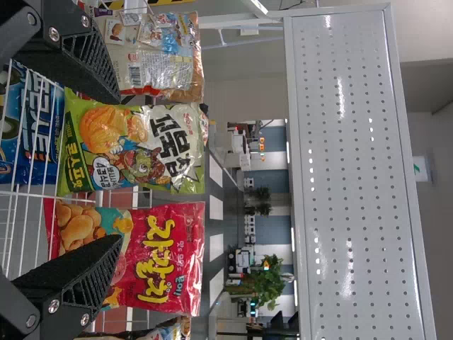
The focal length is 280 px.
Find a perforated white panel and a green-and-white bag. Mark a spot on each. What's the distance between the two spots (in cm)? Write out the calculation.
Perforated white panel: at (346, 171), depth: about 45.2 cm
Green-and-white bag: at (134, 149), depth: about 42.8 cm
Difference across the image: about 33.8 cm
Depth difference = 45.2 - 42.8 = 2.4 cm
Distance = sqrt(difference across the image^2 + depth difference^2) = sqrt(33.8^2 + 2.4^2) = 33.9 cm
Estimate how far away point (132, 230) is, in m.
0.402
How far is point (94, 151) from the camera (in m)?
0.406
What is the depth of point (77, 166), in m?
0.401
